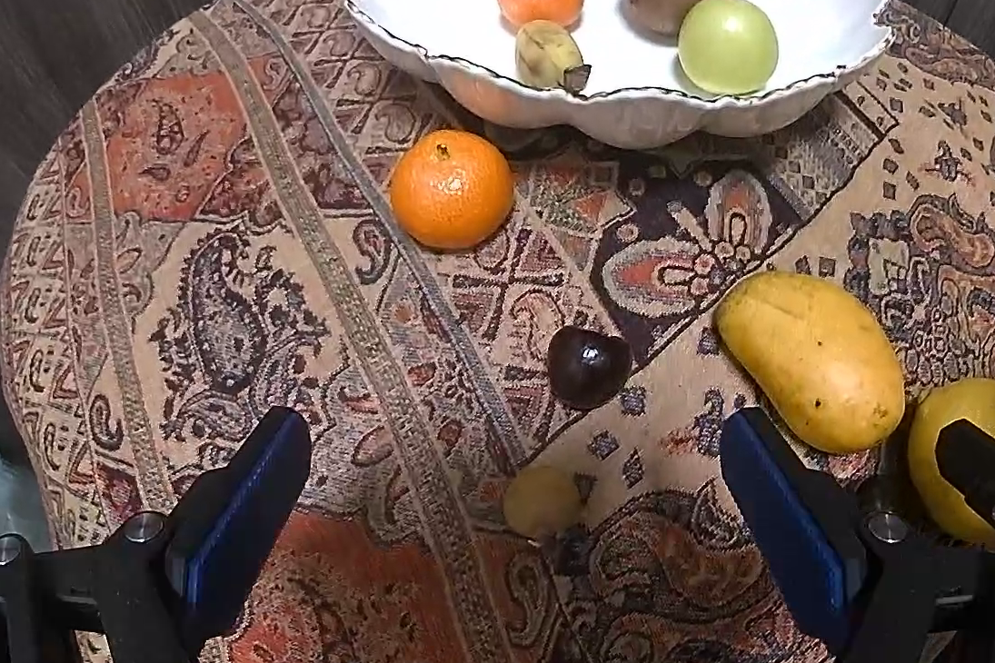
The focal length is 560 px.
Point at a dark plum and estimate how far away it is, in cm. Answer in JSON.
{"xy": [588, 363], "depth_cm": 17.4}
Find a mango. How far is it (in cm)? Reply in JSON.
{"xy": [810, 361], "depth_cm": 15.7}
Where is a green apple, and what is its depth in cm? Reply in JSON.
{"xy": [729, 45], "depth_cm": 22.4}
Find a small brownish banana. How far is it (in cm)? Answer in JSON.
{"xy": [547, 54], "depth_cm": 19.4}
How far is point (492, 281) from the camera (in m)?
0.214
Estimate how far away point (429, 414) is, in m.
0.187
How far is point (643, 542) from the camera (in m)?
0.160
